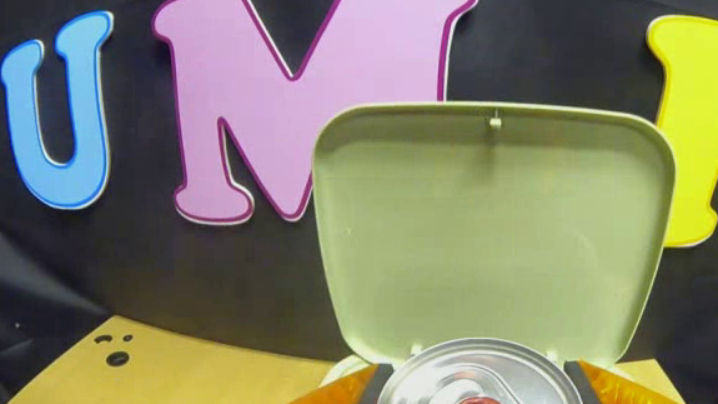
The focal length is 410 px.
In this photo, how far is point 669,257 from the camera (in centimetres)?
35.7

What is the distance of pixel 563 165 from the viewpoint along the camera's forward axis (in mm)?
165

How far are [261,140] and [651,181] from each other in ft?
1.16

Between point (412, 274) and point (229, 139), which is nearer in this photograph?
point (412, 274)

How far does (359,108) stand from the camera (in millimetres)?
182

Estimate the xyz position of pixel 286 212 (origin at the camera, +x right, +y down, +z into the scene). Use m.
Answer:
(-0.081, 0.012, 0.439)

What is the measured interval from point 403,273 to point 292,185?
0.779 feet

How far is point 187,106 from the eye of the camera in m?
0.41

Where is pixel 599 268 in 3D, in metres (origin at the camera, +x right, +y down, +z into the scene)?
(0.120, 0.039, 0.175)

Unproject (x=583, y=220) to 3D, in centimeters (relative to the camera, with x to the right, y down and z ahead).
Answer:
(10.6, 1.1, 17.1)

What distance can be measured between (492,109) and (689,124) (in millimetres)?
288

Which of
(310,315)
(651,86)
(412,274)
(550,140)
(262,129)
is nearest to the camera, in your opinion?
(550,140)

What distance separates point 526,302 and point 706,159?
304 mm

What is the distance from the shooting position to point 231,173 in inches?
17.08

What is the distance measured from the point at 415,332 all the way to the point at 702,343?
20.32 inches

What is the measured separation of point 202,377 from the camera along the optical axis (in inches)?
23.53

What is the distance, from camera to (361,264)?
21.9 cm

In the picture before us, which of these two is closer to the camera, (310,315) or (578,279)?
(578,279)

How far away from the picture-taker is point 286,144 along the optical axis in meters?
0.40

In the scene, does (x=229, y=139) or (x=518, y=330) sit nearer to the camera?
(x=518, y=330)

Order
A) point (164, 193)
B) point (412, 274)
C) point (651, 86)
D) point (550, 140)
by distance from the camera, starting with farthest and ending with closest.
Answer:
1. point (164, 193)
2. point (651, 86)
3. point (412, 274)
4. point (550, 140)

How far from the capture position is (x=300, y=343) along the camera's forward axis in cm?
57.2

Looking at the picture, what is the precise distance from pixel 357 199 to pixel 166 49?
0.34 metres
